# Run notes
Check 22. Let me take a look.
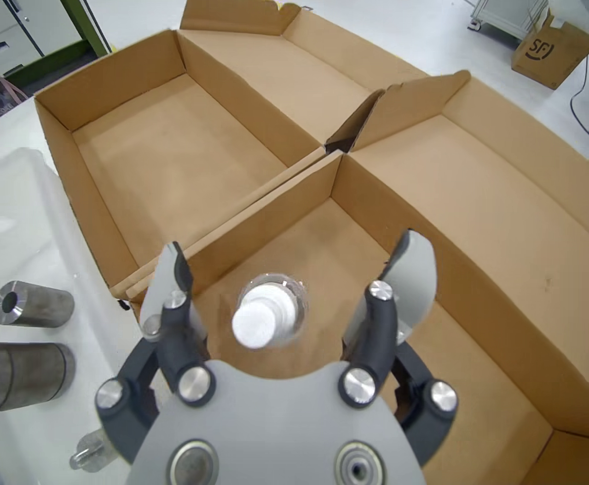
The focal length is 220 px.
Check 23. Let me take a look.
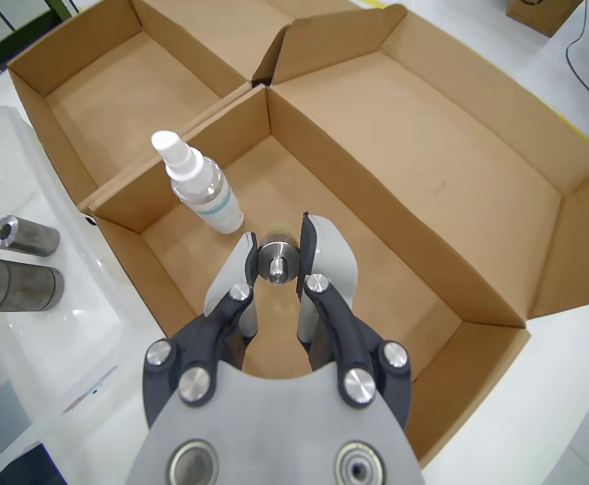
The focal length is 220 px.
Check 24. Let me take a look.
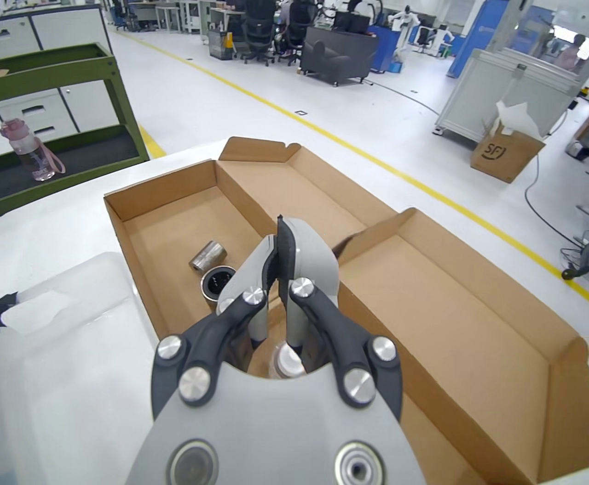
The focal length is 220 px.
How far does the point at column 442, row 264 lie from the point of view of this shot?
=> about 38.0 centimeters
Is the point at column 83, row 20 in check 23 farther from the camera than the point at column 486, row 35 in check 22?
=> no
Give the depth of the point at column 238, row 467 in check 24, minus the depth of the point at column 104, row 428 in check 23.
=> -16.1 centimeters
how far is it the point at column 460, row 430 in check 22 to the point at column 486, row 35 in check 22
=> about 285.1 centimeters
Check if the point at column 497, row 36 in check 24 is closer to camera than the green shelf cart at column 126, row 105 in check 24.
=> no
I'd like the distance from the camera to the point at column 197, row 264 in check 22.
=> about 17.5 centimeters
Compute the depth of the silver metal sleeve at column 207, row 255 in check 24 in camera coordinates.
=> about 35.8 centimeters
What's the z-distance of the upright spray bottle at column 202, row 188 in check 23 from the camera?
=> about 15.5 centimeters
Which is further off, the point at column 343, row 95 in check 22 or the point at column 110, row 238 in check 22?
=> the point at column 343, row 95 in check 22
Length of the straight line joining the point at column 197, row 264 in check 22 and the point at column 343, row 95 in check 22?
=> about 27.9 centimeters
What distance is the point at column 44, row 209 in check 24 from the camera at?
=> about 42.9 centimeters
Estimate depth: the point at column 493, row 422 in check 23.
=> about 18.8 centimeters
